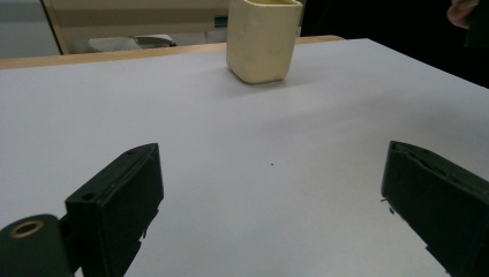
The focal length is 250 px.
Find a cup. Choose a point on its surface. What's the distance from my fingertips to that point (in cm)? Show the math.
Where the fingertips would meet: at (266, 155), depth ~ 11.4 cm
Cup: at (263, 20), depth ~ 30.9 cm
Ahead = object depth - fingertip depth = 30.9 - 11.4 = 19.5 cm
Right of the fingertips ~ 1.4 cm
Down from the fingertips ~ -15.4 cm
Straight-line distance = sqrt(ahead**2 + right**2 + down**2) = sqrt(19.5**2 + 1.4**2 + (-15.4)**2) = 24.9 cm
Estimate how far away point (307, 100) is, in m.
0.353
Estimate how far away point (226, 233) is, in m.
0.185
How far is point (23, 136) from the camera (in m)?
0.243
